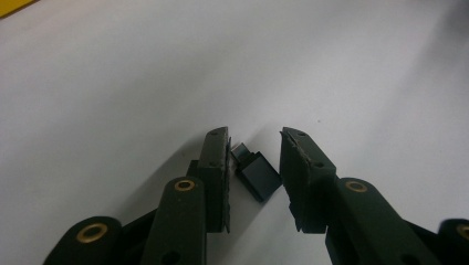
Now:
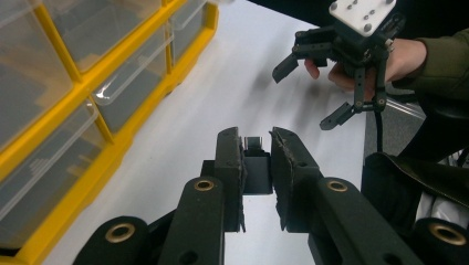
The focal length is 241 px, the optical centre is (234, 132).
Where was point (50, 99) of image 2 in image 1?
out of view
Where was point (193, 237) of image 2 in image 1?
on the gripper
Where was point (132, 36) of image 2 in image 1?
out of view
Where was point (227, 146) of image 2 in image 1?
on the gripper
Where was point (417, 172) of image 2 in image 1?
out of view
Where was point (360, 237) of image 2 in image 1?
on the gripper
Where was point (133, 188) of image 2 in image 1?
[97, 26]
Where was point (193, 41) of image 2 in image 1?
out of view
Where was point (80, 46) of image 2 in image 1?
out of view
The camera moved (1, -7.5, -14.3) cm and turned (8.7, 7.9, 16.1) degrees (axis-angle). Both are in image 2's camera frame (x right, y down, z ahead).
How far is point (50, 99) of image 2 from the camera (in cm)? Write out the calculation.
Match in image 1: out of view, so can't triangulate
Depth by eye ≈ 16.1 cm
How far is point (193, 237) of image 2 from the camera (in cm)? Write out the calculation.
Match in image 1: it moves with the camera, so can't triangulate
Depth by eye ≈ 5.2 cm
